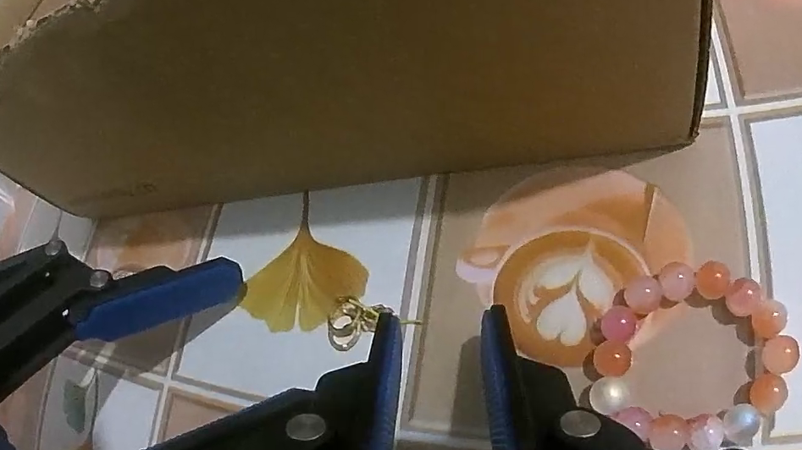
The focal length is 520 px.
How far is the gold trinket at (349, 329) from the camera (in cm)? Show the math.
Actual size ≈ 1.8 cm
Opposite edges: (339, 350), (363, 303)
Size in the image = √((363 − 339)² + (350 − 303)²) = 53 px
Distance = focal length × actual size ÷ size in the image = 520 × 1.8 ÷ 53 = 17.7 cm
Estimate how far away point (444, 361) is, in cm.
15.1
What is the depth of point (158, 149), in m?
0.174
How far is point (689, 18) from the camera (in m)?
0.103
